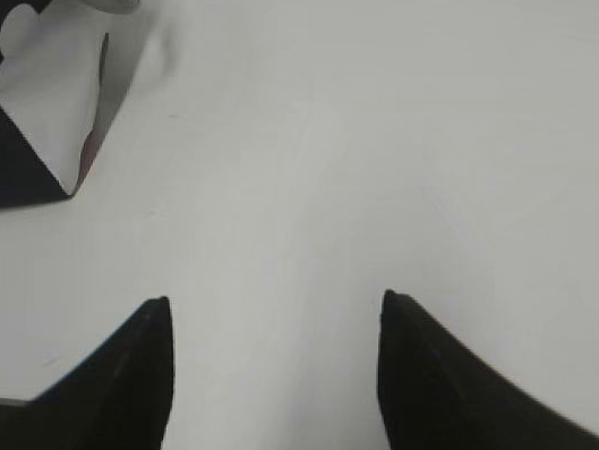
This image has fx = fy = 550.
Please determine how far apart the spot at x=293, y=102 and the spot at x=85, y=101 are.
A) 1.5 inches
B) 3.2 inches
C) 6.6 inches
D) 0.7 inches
C) 6.6 inches

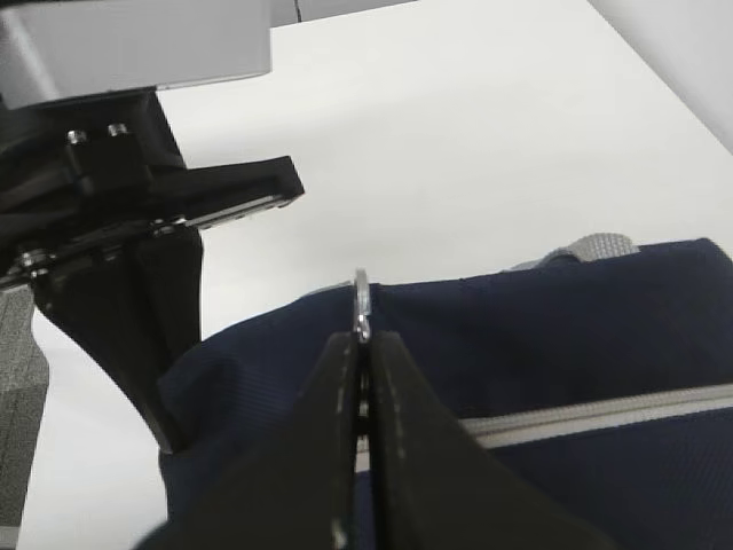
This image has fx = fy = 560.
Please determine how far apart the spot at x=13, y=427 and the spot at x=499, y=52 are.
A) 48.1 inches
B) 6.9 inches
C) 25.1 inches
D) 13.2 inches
A) 48.1 inches

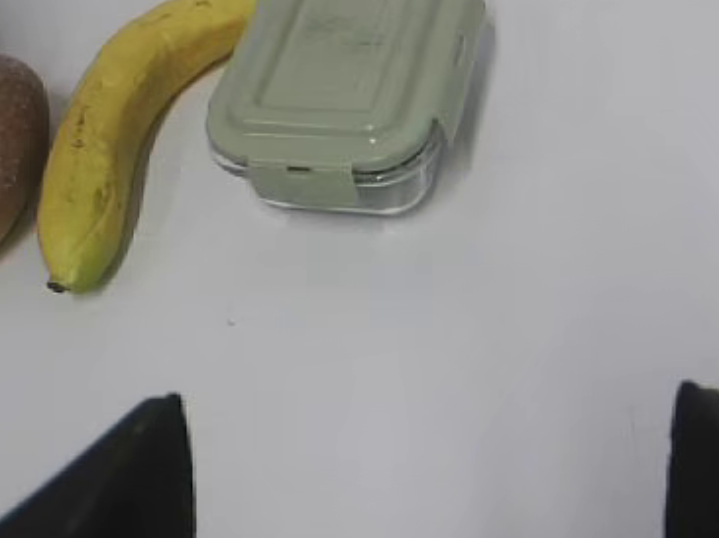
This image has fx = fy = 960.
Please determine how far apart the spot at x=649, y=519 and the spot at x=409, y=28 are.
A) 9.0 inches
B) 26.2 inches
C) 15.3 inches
A) 9.0 inches

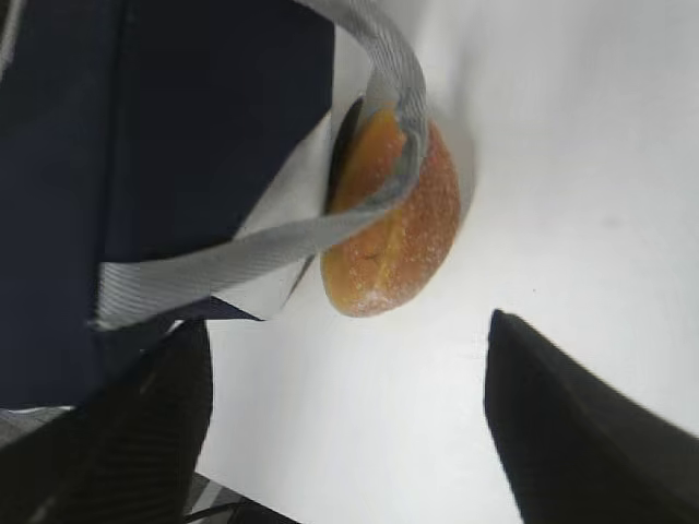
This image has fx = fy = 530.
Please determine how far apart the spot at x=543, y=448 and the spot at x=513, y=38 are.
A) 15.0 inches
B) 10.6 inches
B) 10.6 inches

